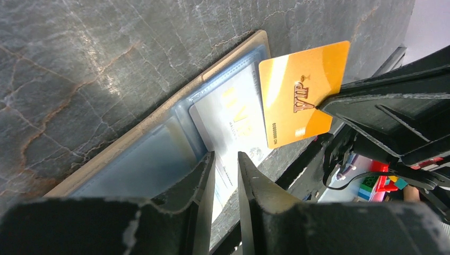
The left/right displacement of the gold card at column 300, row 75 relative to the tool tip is 0.048 meters right.
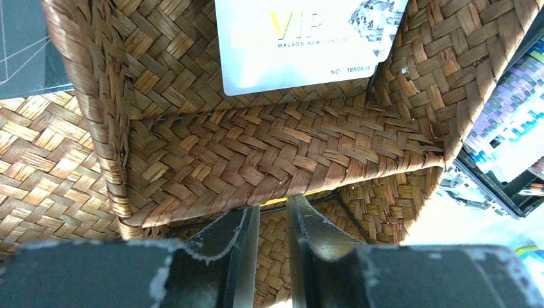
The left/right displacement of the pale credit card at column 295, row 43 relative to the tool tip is 0.011 meters right.
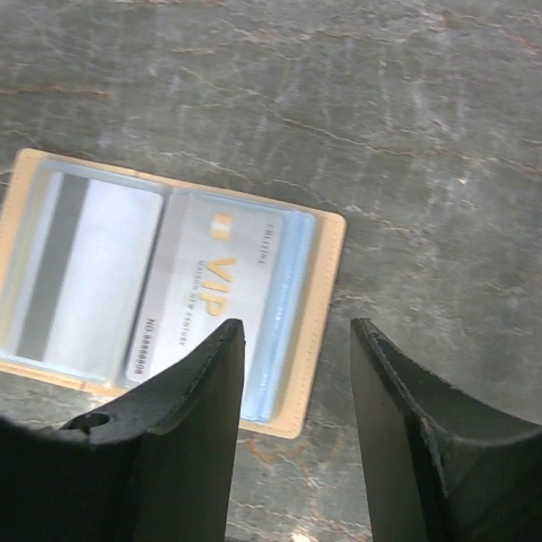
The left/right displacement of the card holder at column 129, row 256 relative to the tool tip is 0.077 meters left.
